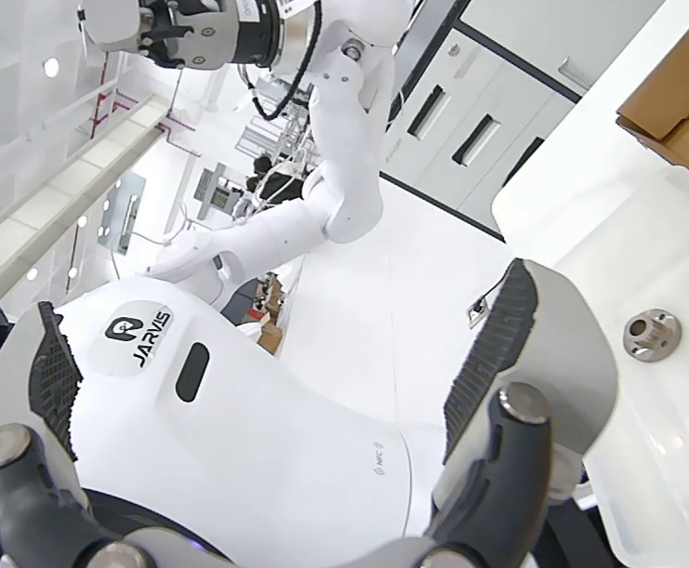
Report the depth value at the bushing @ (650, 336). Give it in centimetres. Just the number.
46.1
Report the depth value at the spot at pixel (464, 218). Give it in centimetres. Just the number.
118.1
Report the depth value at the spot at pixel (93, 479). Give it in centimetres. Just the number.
32.5
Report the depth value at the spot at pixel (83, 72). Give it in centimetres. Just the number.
505.7
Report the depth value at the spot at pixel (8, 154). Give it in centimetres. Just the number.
428.7
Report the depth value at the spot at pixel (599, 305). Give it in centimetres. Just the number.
56.5
